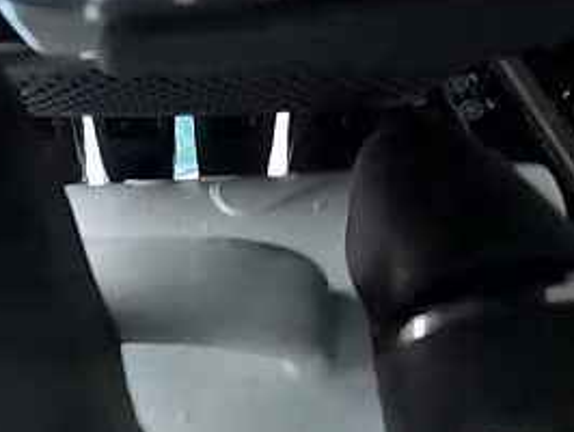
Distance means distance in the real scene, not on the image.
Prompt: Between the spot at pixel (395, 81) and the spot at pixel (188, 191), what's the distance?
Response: 3.4 centimetres

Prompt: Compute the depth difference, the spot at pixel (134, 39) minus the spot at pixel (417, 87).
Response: -2.2 centimetres

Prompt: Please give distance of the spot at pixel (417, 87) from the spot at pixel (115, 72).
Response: 3.4 centimetres

